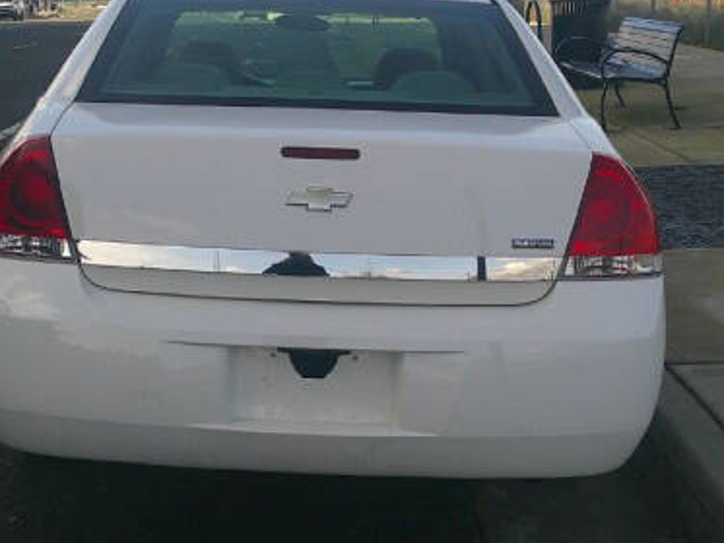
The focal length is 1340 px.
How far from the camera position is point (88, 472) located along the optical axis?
411cm

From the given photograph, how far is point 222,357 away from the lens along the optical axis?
10.3 feet

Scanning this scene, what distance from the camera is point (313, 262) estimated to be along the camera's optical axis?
3.16 metres

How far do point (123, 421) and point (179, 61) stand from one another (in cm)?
131

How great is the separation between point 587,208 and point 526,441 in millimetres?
589

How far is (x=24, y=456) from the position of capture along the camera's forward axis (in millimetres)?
4106

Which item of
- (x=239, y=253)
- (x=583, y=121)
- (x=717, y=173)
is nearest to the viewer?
(x=239, y=253)

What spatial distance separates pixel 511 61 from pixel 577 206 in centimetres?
96

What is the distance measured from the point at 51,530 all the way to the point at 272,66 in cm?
162

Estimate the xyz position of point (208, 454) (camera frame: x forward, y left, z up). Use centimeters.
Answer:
(323, 37, -44)

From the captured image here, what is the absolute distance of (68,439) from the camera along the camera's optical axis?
3.26 metres

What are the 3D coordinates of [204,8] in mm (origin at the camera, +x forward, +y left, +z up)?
(4344, 516, 865)

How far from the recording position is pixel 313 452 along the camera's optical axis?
127 inches

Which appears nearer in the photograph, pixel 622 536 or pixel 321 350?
pixel 321 350

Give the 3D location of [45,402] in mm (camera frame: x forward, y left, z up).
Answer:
(3232, 776, -322)

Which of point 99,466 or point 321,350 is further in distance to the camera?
point 99,466

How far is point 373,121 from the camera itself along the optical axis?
3502 mm

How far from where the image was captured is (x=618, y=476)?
14.3 ft

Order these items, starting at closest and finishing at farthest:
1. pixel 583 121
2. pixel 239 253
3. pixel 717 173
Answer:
pixel 239 253
pixel 583 121
pixel 717 173

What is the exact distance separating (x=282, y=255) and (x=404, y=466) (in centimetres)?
59

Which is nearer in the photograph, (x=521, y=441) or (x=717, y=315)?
(x=521, y=441)

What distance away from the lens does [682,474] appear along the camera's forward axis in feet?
13.4

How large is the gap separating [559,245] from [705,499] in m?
1.02
